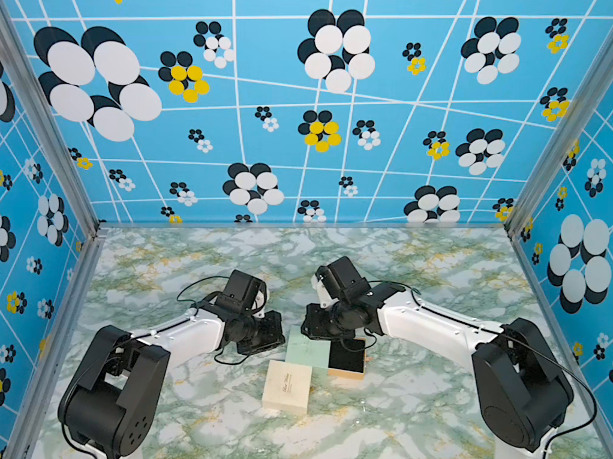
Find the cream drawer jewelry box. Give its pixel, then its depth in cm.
(286, 386), 89.4 cm
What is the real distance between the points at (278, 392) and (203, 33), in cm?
73.5
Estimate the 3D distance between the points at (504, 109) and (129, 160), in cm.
89.2
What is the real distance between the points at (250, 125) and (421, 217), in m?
0.549
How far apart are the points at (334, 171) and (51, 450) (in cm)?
88.3
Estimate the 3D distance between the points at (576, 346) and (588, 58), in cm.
62.3
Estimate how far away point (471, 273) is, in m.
1.122
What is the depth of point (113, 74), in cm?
94.1
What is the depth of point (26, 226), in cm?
98.9
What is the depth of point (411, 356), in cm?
97.5
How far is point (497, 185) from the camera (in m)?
1.159
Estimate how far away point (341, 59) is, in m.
0.925
